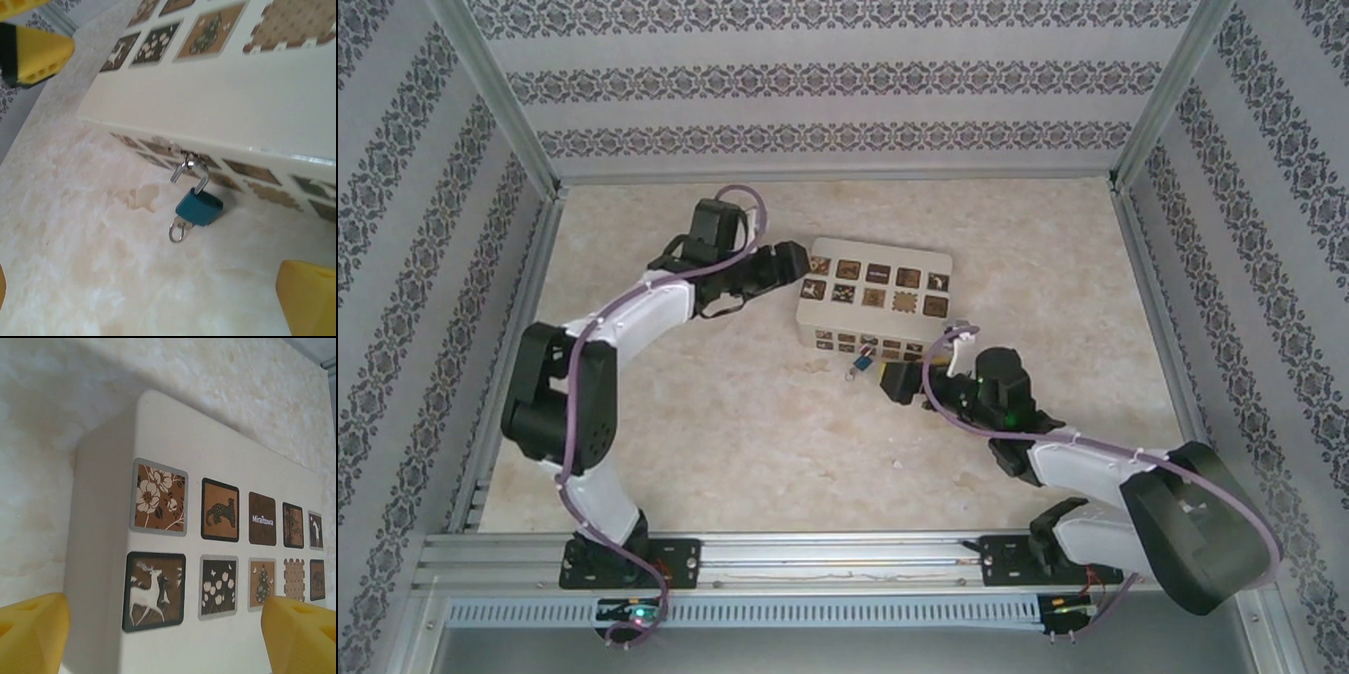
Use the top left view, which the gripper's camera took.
Query: Should the jaws be shifted right to match up with the key at pixel (177, 230)? (Y/N)
Result: Y
Query: tcp to the key at pixel (177, 230) along the approach axis, how far
Result: About 10.5 cm
